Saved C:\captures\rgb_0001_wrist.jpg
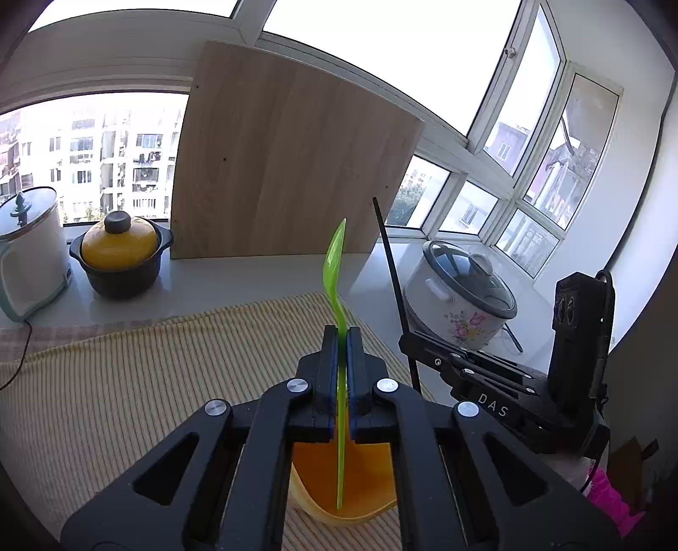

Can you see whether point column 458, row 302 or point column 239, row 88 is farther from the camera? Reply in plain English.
Of the pair point column 458, row 302 and point column 239, row 88, the one farther out is point column 458, row 302.

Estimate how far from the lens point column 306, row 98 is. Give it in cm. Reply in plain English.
The distance from the camera to point column 306, row 98 is 41.1 centimeters.

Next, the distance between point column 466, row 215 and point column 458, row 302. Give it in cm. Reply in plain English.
The estimated distance from point column 458, row 302 to point column 466, row 215 is 108.6 centimeters.

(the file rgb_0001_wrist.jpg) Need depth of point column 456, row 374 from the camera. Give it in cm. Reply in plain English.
Seen from the camera, point column 456, row 374 lies at a depth of 14.2 centimeters.

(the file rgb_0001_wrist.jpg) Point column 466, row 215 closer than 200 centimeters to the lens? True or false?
True

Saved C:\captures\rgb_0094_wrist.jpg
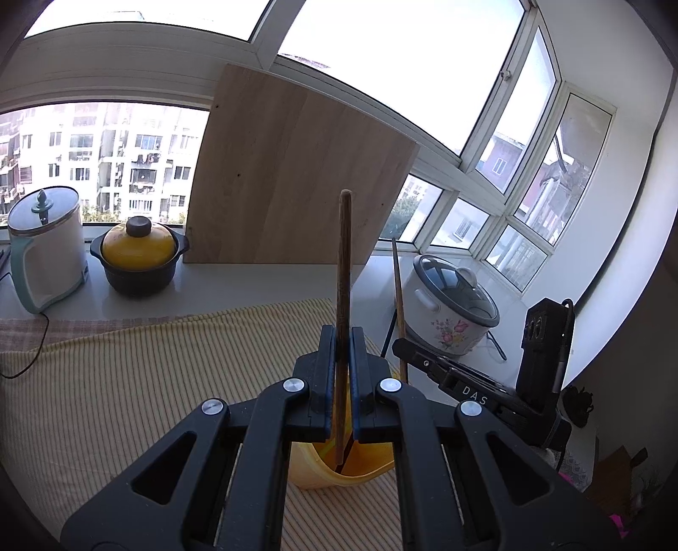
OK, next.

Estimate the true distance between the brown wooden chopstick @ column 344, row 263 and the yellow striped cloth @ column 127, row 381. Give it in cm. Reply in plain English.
The vector from the brown wooden chopstick @ column 344, row 263 to the yellow striped cloth @ column 127, row 381 has a length of 35.9 centimeters.

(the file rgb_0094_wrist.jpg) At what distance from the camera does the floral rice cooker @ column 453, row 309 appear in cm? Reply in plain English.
Along the camera's viewing axis, the floral rice cooker @ column 453, row 309 is 51.5 centimeters out.

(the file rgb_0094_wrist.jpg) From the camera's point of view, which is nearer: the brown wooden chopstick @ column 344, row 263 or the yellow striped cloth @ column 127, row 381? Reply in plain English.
Of the brown wooden chopstick @ column 344, row 263 and the yellow striped cloth @ column 127, row 381, the camera is closer to the brown wooden chopstick.

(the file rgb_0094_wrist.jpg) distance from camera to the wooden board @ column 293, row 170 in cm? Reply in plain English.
Looking through the camera, the wooden board @ column 293, row 170 is about 52.5 centimeters away.

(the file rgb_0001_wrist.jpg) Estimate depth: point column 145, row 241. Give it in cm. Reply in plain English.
The camera is separated from point column 145, row 241 by 33.4 centimeters.

